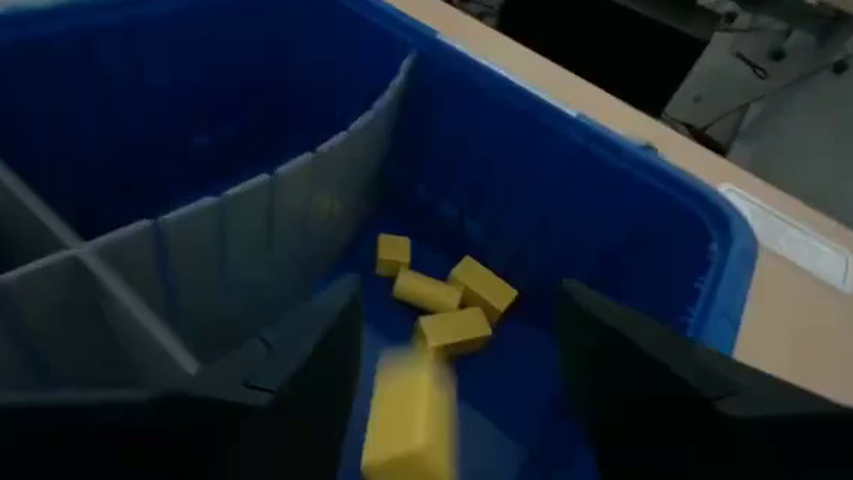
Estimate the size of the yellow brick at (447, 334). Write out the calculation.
Actual size ≈ 6.3 cm
Edge pixels: (415, 340), (490, 326)
Apparent size = √((490 − 415)² + (340 − 326)²) = 76 px
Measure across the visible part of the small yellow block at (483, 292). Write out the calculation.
Actual size ≈ 5.7 cm
Edge pixels: (452, 269), (506, 309)
Apparent size = √((506 − 452)² + (309 − 269)²) = 67 px
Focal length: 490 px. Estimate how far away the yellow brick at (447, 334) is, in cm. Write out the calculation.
Depth = focal length × actual size / apparent size = 490 × 6.3 / 76 = 40.6 cm
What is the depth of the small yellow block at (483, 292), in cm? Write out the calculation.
Depth = focal length × actual size / apparent size = 490 × 5.7 / 67 = 41.7 cm
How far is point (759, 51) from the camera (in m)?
1.839
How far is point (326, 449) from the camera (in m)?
0.081
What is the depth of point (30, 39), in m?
0.288
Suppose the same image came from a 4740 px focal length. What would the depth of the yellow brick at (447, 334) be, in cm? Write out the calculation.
Depth = focal length × actual size / apparent size = 4740 × 6.3 / 76 = 392.9 cm
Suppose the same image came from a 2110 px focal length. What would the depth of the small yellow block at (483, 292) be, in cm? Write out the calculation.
Depth = focal length × actual size / apparent size = 2110 × 5.7 / 67 = 179.5 cm
